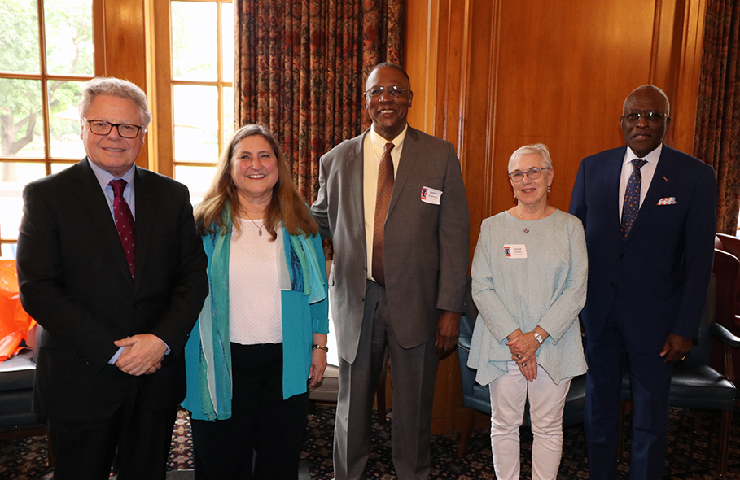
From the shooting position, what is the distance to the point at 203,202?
1.93m

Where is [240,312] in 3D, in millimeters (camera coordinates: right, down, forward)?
(-459, 258, 1823)

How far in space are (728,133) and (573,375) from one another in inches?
147

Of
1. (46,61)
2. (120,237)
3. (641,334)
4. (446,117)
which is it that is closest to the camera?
(120,237)

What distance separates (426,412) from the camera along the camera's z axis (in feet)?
7.58

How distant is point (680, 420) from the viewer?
3379mm

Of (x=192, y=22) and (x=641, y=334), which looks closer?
(x=641, y=334)

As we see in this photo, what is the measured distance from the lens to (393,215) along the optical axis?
2.18m

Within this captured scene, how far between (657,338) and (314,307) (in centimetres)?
141

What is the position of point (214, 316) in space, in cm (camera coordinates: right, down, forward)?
(-55, 27, 182)

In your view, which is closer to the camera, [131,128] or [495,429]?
[131,128]

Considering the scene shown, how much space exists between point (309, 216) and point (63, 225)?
0.82 meters

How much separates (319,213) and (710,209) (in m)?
1.64

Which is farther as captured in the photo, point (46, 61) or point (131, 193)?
point (46, 61)

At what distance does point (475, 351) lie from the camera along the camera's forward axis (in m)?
2.26

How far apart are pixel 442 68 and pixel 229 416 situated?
2.03 metres

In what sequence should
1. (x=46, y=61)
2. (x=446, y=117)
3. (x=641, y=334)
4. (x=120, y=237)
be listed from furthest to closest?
(x=46, y=61) > (x=446, y=117) > (x=641, y=334) > (x=120, y=237)

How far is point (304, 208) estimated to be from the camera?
1.99m

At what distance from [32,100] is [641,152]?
12.8ft

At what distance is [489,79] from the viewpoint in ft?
9.25

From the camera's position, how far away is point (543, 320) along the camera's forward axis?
2092 mm

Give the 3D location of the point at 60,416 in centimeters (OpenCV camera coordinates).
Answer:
(-94, 54, 156)

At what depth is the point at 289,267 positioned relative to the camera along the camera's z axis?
186cm
